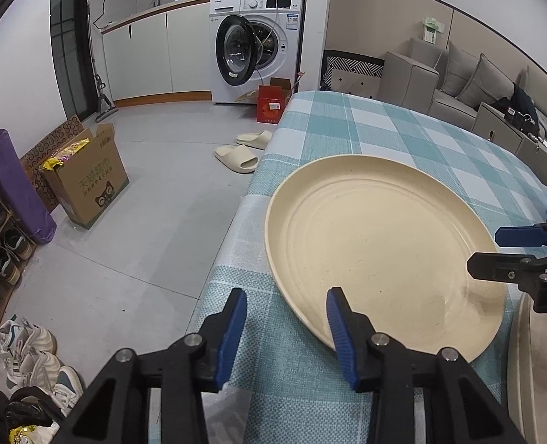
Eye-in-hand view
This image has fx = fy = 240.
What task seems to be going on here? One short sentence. The robot seems to be handling a plate at the table.
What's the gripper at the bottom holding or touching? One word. Plate
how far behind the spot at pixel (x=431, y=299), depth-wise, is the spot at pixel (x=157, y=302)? roughly 0.46 m
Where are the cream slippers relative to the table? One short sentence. The cream slippers are on the floor next to the table.
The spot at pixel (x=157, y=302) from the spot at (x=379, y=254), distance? roughly 0.63 m
